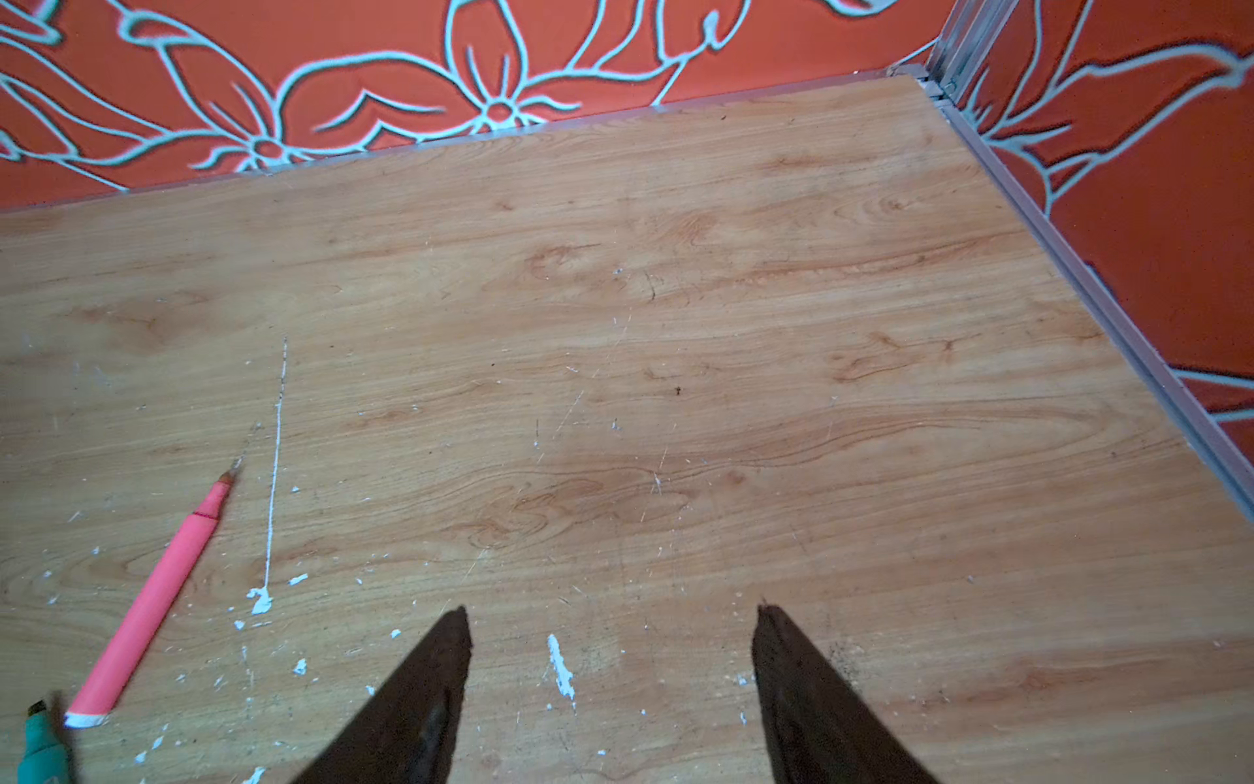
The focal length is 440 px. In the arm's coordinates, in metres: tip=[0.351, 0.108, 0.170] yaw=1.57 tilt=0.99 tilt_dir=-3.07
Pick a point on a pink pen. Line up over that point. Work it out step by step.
Pink pen: pixel (111, 673)
Where the gripper would land: (639, 641)
Gap right in the image: about -0.272 m
Gap up in the image: about -0.012 m
Image right, in the arm's axes = (cos(yaw), sin(yaw)) = (cos(1.57), sin(1.57)) = (0.001, 1.000)
Image up, in the arm's axes = (-sin(yaw), cos(yaw)) = (-1.000, 0.001)
Move = gap right * image right + gap up * image up = -0.272 * (0.001, 1.000) + (-0.012) * (-1.000, 0.001) = (0.012, -0.272) m
New position = tip + move = (0.351, 0.108) + (0.012, -0.272) = (0.363, -0.164) m
Distance to move = sqrt(0.012^2 + (-0.272)^2) = 0.272 m
Lined up before moving (within 0.02 m)? 0.272 >= 0.02, so no
